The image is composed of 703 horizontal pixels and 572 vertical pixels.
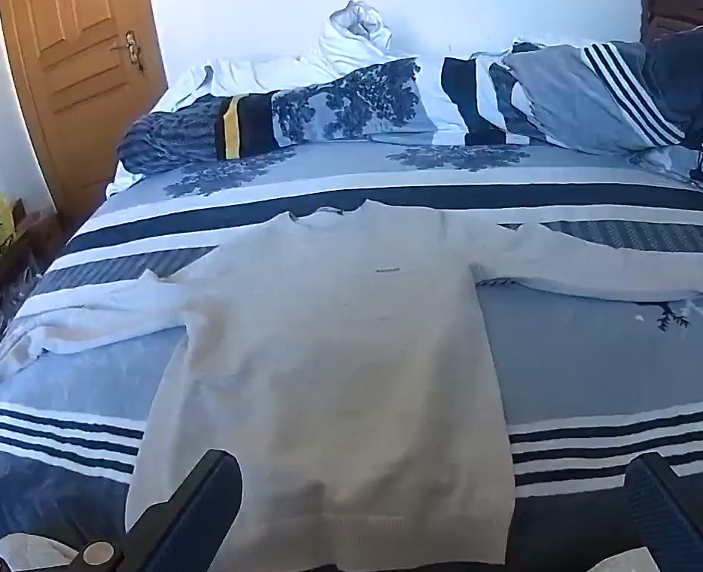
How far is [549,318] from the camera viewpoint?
551 mm

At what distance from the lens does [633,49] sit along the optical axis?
29.87 inches

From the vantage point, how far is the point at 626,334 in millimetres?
502

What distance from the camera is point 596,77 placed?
2.658 feet

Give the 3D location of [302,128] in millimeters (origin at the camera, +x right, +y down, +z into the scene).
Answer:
(-141, -423, 1197)

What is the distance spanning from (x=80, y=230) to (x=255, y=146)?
0.54 meters

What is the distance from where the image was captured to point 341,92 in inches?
46.87

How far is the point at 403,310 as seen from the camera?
591 mm

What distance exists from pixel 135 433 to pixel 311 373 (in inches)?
9.35

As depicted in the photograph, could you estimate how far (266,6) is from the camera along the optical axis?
1.85m

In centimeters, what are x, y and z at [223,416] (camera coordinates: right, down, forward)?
(-14.6, 14.1, 48.9)

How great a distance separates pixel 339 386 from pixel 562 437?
0.25m

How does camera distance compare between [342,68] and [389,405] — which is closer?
[389,405]

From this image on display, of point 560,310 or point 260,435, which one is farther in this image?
point 560,310

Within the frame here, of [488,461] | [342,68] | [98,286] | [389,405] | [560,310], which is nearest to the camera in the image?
[488,461]

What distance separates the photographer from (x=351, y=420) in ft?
1.52

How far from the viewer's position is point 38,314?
31.08 inches

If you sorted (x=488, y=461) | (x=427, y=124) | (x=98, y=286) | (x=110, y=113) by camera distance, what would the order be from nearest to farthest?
(x=488, y=461)
(x=98, y=286)
(x=427, y=124)
(x=110, y=113)

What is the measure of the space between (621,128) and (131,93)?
2259 millimetres

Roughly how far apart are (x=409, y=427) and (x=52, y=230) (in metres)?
2.58

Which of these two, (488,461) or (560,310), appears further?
(560,310)

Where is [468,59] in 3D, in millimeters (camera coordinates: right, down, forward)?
(287, -611, 1099)

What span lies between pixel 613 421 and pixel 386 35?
4.928 ft
